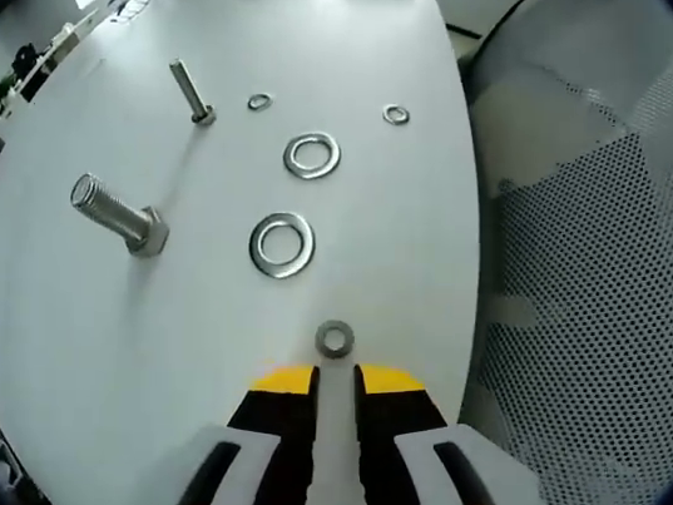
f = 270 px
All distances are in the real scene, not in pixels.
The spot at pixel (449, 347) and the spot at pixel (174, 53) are 39.7 centimeters apart.
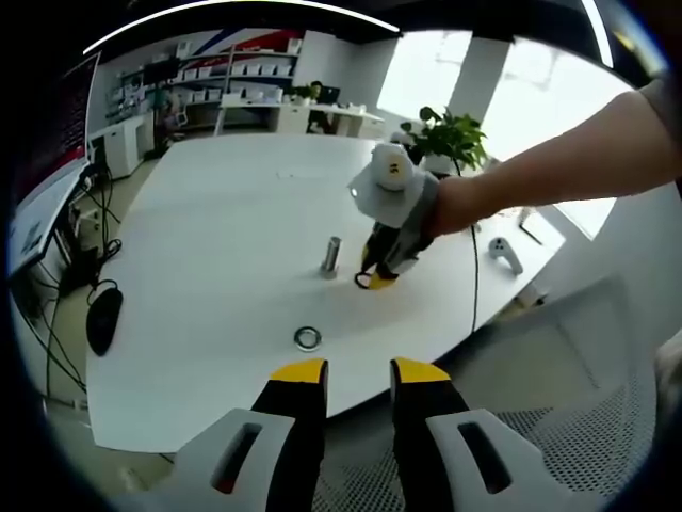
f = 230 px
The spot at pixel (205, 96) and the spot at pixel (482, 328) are 542.5 centimeters apart.
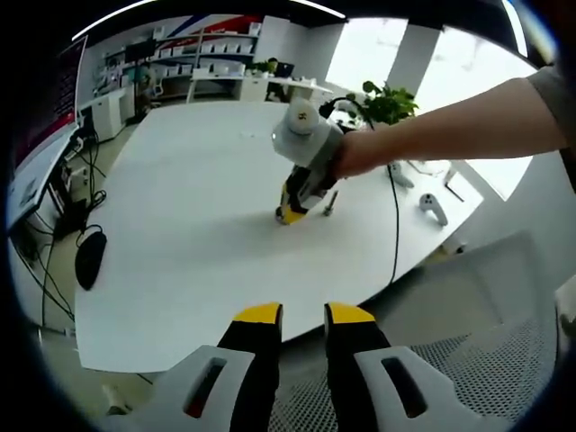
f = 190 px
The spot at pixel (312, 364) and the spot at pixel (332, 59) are 474.5 centimeters apart.
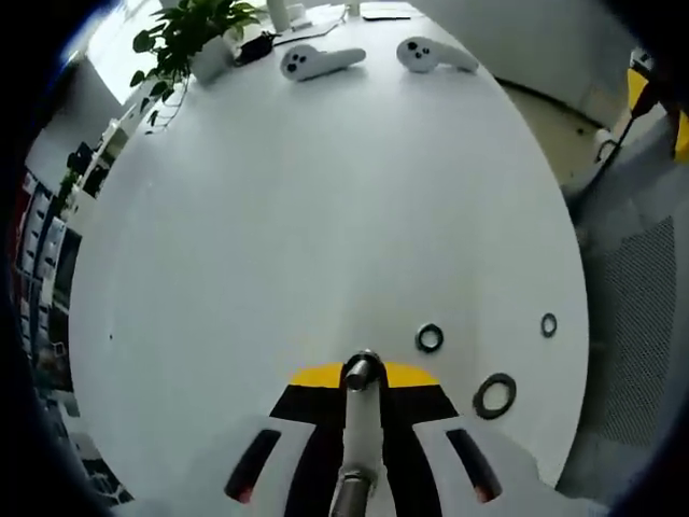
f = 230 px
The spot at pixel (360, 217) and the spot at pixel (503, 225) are 11.9 centimeters apart.
